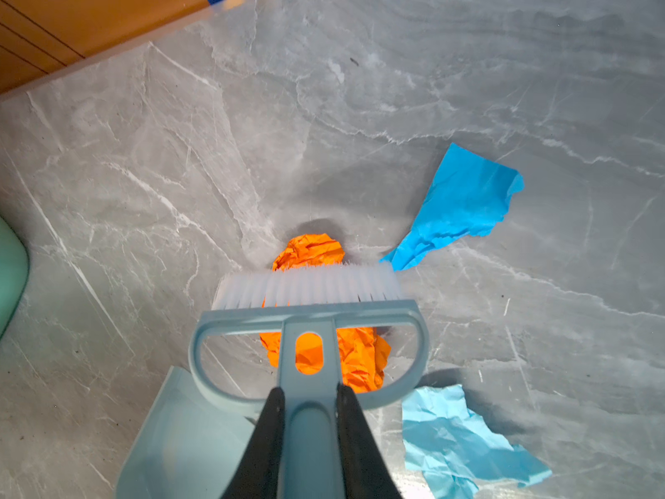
Determine whether the brush located at (310, 311) is positioned farther from the camera than the surface at (491, 428). Answer: no
how far away is the surface at (441, 158) from the camera in this shot
[metres] Tell me briefly. Answer: Maybe 0.218 meters.
Which sits further from the lens, the orange scrap located at (357, 354) or the surface at (362, 89)? Tell me briefly. Answer: Farther: the surface at (362, 89)
how about the surface at (283, 443), is it farther than 0.043 meters from the camera Answer: yes
From the camera, how far is the surface at (509, 475) in metres? Tell me briefly. Answer: Depth: 0.173 meters.
